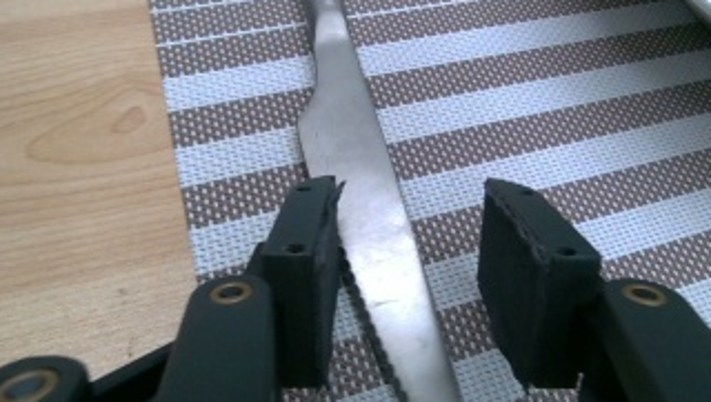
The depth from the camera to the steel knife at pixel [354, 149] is 12 centimetres.
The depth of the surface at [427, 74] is 14 centimetres.
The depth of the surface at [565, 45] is 15 centimetres.
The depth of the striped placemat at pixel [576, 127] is 13 centimetres.
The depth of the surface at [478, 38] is 15 centimetres.
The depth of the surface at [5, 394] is 5 centimetres.
